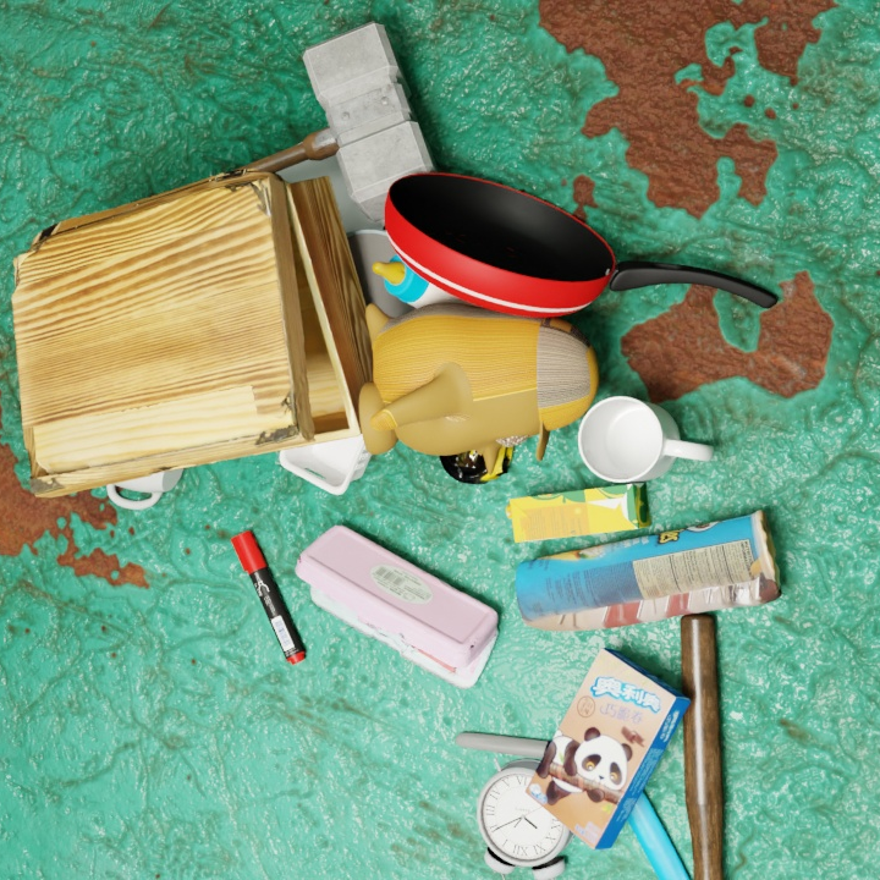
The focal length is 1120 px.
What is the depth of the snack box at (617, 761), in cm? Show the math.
Edge pixels: (647, 671), (563, 823)
Real span ≈ 15.3 cm
Span in the image = √((647 − 563)² + (823 − 671)²) = 174 px
Distance = focal length × real span / span in the image = 1120 × 15.3 / 174 = 98.5 cm
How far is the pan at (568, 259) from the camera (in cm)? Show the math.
Edge pixels: (375, 268), (771, 306)
Real span ≈ 35.4 cm
Span in the image = √((771 − 375)² + (306 − 268)²) = 398 px
Distance = focal length × real span / span in the image = 1120 × 35.4 / 398 = 99.6 cm
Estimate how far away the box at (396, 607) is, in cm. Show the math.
Edge pixels: (302, 552), (489, 656)
Real span ≈ 21.0 cm
Span in the image = √((489 − 302)² + (656 − 552)²) = 214 px
Distance = focal length × real span / span in the image = 1120 × 21.0 / 214 = 109.9 cm
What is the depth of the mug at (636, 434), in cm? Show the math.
Edge pixels: (577, 447), (712, 447)
Real span ≈ 12.0 cm
Span in the image = 712 − 577 = 135 px
Distance = focal length × real span / span in the image = 1120 × 12.0 / 135 = 99.6 cm
